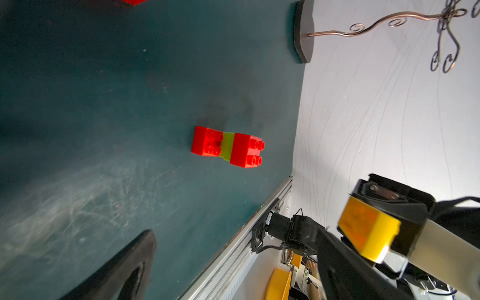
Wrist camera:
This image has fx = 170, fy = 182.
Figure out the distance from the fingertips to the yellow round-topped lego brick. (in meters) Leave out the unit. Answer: 0.10
